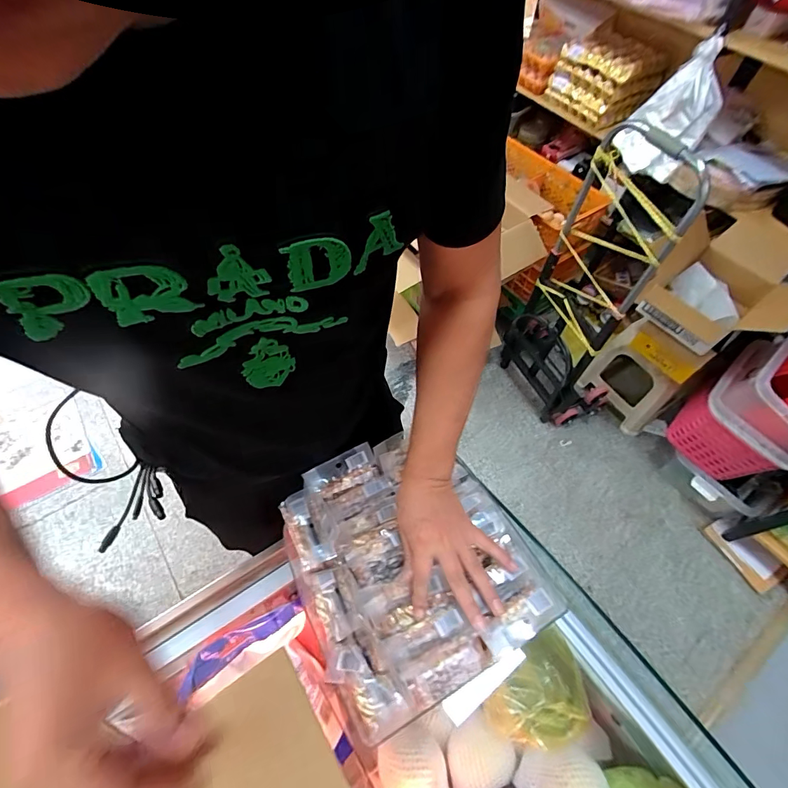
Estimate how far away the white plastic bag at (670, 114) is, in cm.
125.7
